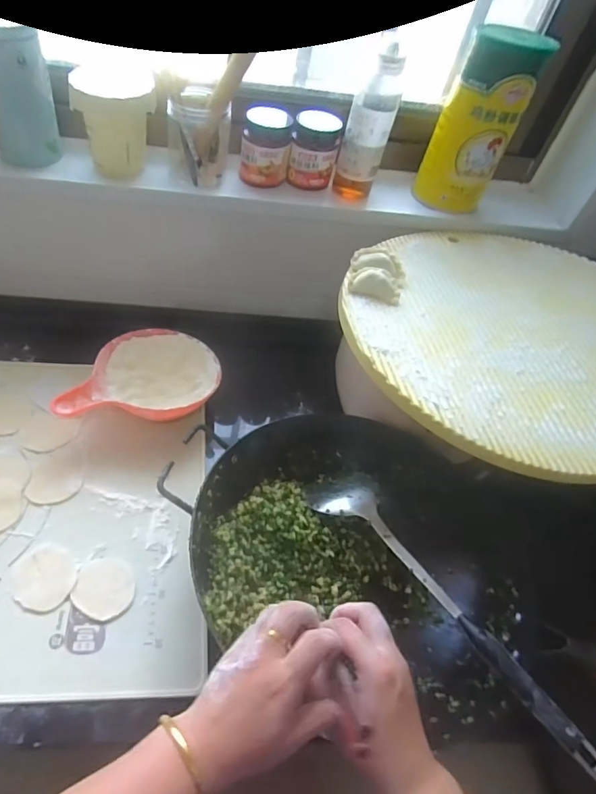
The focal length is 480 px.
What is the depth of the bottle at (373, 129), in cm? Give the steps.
Edge pixels: (396, 39), (343, 198)
Real size ≈ 22.7 cm
Size in the image = √((396 - 343)² + (198 - 39)²) = 168 px
Depth = focal length × real size / size in the image = 480 × 22.7 / 168 = 64.9 cm
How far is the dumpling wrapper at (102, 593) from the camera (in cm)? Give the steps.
Edge pixels: (70, 593), (135, 593)
Real size ≈ 7.1 cm
Size in the image = 135 - 70 = 65 px
Depth = focal length × real size / size in the image = 480 × 7.1 / 65 = 52.4 cm
